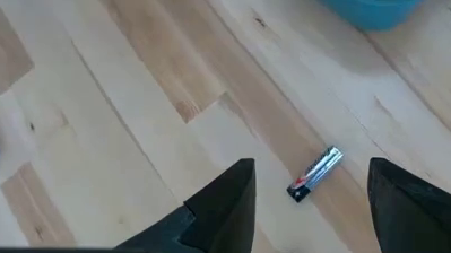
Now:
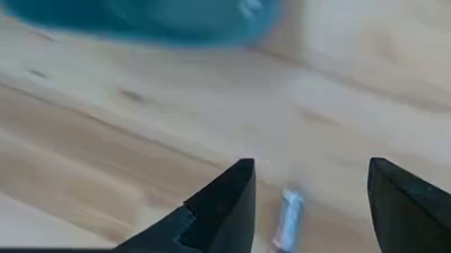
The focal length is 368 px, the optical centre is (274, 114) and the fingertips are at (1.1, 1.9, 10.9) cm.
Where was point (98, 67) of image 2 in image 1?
out of view
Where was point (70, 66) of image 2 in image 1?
out of view
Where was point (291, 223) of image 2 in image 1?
[323, 169]
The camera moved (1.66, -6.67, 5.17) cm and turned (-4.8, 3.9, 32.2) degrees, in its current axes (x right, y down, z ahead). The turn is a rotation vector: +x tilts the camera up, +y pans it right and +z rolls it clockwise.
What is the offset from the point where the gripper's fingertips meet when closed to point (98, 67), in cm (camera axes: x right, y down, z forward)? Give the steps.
Match in image 1: out of view, so can't triangulate
Estimated depth ≈ 25.3 cm
Right of the camera = (x - centre x) * depth / focal length = (98 - 274) * 25.3 / 368 = -12.1 cm
Down from the camera = (y - centre y) * depth / focal length = (67 - 114) * 25.3 / 368 = -3.2 cm
From the fingertips = (right, down, depth) - fingertips = (-12.1, -3.2, 25.3) - (1.1, 1.9, 10.9) = (-13.2, -5.1, 14.4) cm
If I closed now, would that point be between the fingertips? no
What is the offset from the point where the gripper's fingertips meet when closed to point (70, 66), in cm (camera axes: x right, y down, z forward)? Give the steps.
Match in image 1: out of view, so can't triangulate
Estimated depth ≈ 25.6 cm
Right of the camera = (x - centre x) * depth / focal length = (70 - 274) * 25.6 / 368 = -14.2 cm
Down from the camera = (y - centre y) * depth / focal length = (66 - 114) * 25.6 / 368 = -3.3 cm
From the fingertips = (right, down, depth) - fingertips = (-14.2, -3.3, 25.6) - (1.1, 1.9, 10.9) = (-15.3, -5.2, 14.7) cm
If I closed now, would that point be between the fingertips? no
